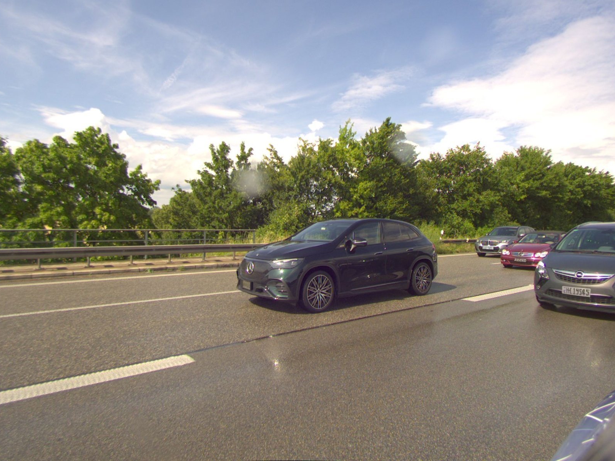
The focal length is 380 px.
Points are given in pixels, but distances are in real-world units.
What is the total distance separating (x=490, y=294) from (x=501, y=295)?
0.22m

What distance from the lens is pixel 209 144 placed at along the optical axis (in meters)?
23.8

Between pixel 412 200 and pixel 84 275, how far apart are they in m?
22.5

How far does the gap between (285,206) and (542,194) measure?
3261 centimetres

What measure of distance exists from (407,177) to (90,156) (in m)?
20.8

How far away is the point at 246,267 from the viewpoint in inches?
288

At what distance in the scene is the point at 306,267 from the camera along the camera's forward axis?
21.2 feet

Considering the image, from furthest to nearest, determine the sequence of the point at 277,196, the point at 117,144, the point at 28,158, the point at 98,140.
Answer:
the point at 277,196 → the point at 117,144 → the point at 98,140 → the point at 28,158

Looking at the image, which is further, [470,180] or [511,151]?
[511,151]

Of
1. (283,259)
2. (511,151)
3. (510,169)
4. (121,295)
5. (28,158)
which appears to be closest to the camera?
(283,259)

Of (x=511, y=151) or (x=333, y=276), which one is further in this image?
(x=511, y=151)

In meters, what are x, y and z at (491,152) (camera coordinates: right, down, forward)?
(17.85, -7.34, 37.88)

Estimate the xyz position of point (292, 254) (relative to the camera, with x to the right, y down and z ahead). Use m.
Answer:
(-0.26, 0.40, 6.57)

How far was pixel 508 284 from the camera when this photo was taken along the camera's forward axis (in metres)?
10.1

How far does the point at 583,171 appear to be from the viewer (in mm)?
47990

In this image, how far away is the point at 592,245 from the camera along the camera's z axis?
8.69 metres

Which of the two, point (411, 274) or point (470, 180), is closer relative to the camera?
point (411, 274)

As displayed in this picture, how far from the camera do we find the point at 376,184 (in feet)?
84.1

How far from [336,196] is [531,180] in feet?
82.3

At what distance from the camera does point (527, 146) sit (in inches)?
1671

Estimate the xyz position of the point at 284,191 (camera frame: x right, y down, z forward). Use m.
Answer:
(-1.43, -2.33, 23.66)

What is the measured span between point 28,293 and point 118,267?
13.8 ft

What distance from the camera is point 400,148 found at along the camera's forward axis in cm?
2815
